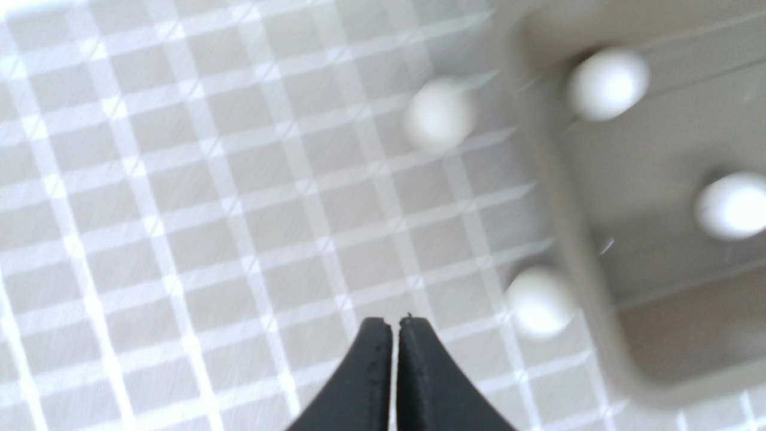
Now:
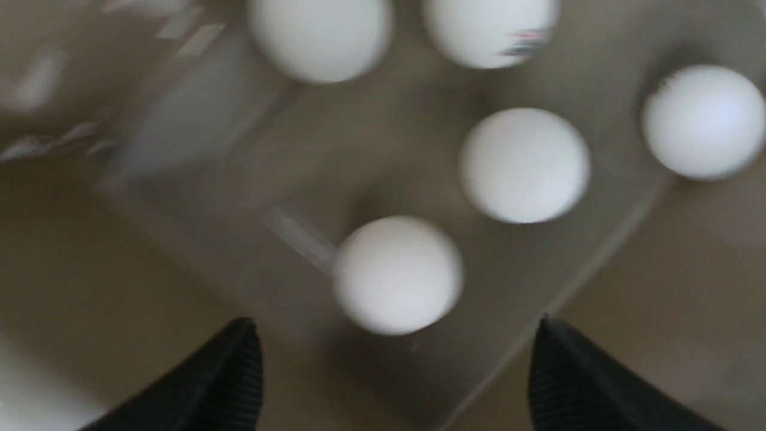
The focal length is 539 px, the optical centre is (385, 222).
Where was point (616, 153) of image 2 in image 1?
out of view
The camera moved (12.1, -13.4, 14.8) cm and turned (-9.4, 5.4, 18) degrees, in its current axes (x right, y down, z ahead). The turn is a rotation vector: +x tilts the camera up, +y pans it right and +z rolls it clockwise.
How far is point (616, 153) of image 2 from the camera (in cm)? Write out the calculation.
Same point in image 1: out of view, so can't triangulate
Depth by eye ≈ 22.1 cm
